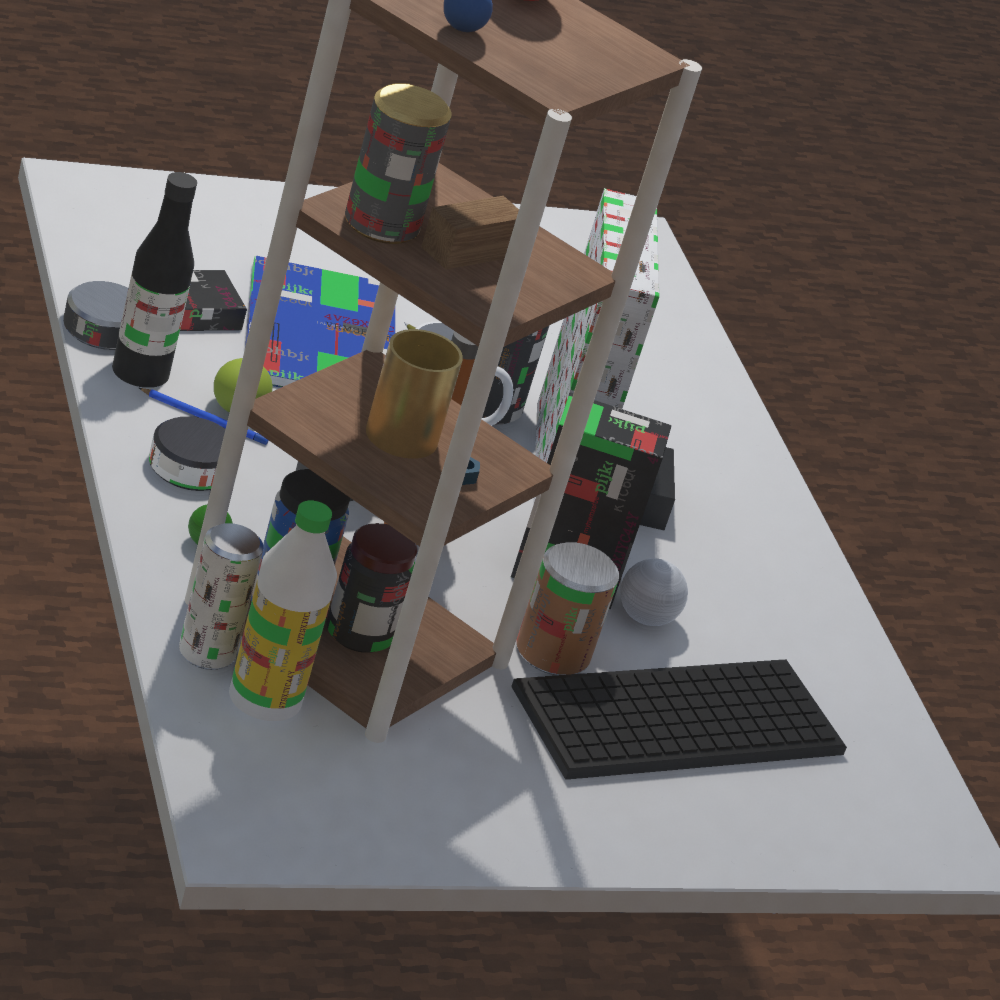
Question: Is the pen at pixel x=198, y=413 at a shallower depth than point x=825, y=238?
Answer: yes

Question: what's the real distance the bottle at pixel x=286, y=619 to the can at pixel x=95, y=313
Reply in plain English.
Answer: Close to 0.60 meters.

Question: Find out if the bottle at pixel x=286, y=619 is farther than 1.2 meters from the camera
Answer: yes

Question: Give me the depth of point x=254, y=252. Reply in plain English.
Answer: I'd say 3.28 meters.

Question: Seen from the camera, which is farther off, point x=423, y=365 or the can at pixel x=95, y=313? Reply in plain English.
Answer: The can at pixel x=95, y=313 is the more distant one.

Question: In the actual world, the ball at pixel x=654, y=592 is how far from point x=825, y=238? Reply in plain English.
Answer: roughly 2.91 meters

